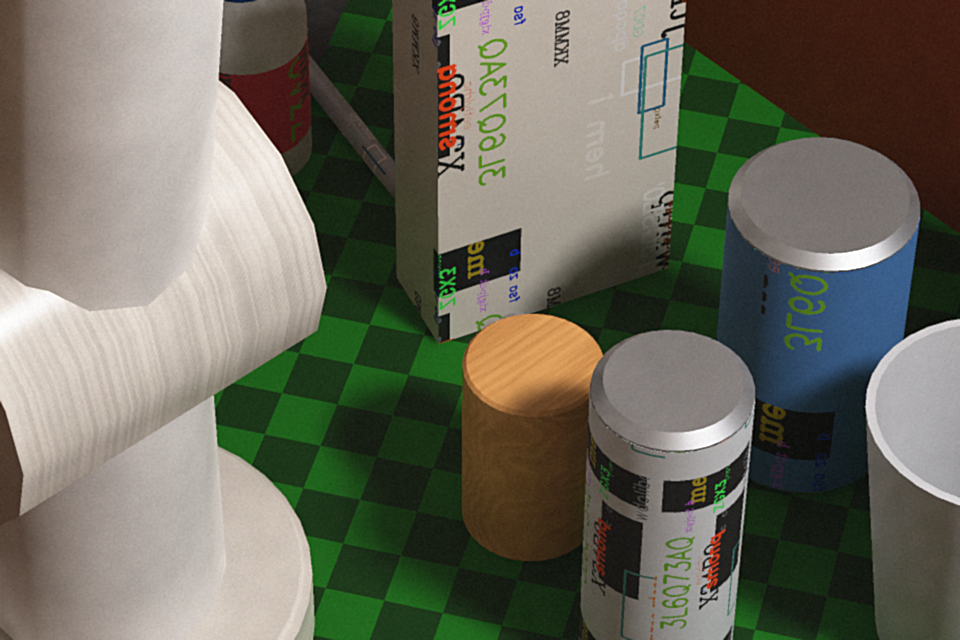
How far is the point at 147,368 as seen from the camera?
3.313ft

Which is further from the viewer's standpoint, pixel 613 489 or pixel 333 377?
pixel 333 377

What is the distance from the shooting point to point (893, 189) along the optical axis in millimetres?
1156

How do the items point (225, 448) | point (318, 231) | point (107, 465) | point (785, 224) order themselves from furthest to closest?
1. point (318, 231)
2. point (225, 448)
3. point (785, 224)
4. point (107, 465)

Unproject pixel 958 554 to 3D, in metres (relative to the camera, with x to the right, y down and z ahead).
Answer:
(0.156, 0.076, 1.093)

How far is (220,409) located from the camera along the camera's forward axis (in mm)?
1248

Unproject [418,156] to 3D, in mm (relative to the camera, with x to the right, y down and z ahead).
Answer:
(-22, -60, 1223)

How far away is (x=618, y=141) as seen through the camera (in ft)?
4.064

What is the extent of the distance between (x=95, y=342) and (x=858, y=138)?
1.440 ft

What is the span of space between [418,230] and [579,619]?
166 millimetres

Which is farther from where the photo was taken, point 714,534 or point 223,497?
point 223,497

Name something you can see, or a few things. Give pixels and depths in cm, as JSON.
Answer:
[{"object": "cylinder", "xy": [526, 435], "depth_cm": 114.9}]

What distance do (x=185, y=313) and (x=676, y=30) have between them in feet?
0.906

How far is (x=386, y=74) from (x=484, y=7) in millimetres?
221

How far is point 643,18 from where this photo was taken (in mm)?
1200

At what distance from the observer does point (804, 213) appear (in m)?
1.147

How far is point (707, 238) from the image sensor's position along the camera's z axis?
1313mm

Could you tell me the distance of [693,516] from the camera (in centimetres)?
108.5
